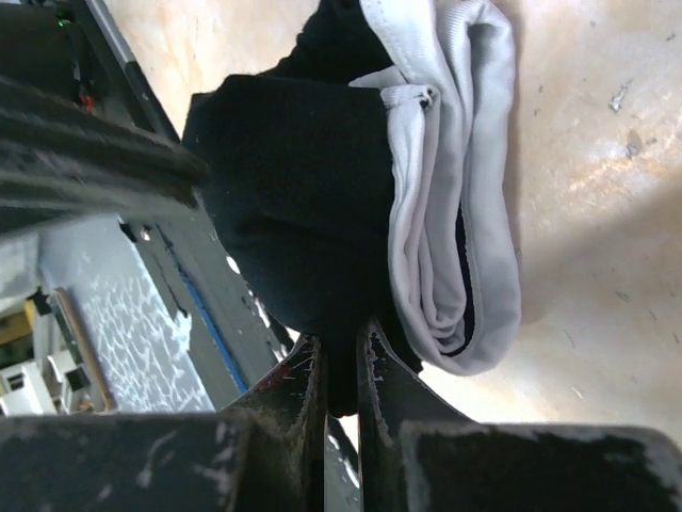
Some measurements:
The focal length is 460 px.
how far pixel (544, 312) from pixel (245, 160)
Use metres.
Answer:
0.091 m
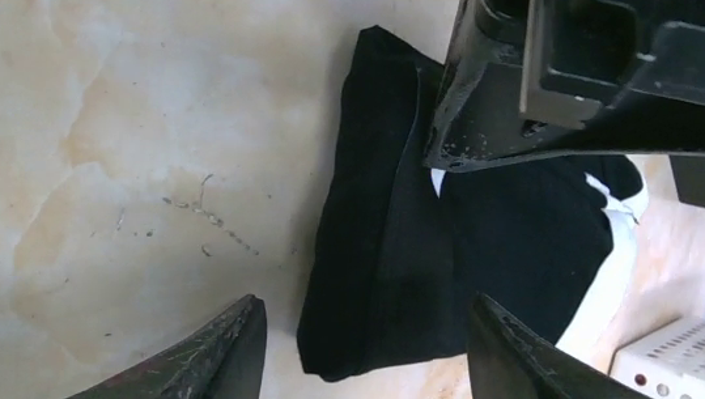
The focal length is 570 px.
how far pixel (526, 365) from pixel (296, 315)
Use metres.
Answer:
0.091 m
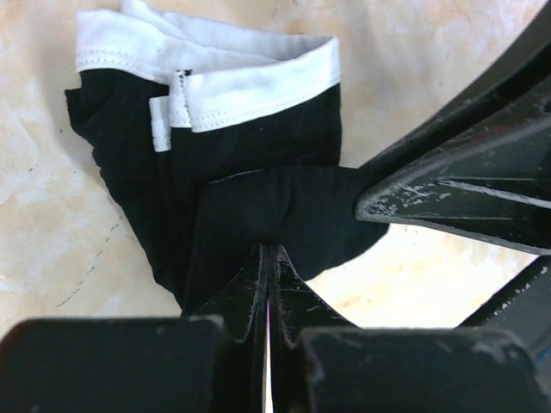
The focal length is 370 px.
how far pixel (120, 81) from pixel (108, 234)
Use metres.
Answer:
0.061 m
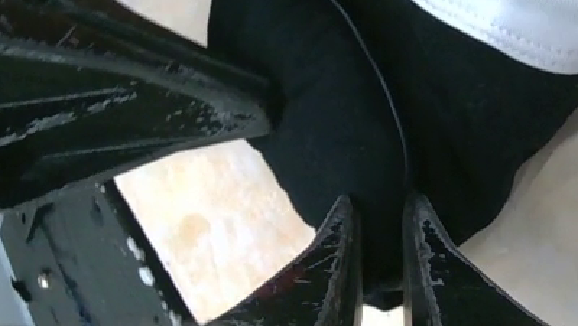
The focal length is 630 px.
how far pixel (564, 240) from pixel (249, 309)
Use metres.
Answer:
0.092 m
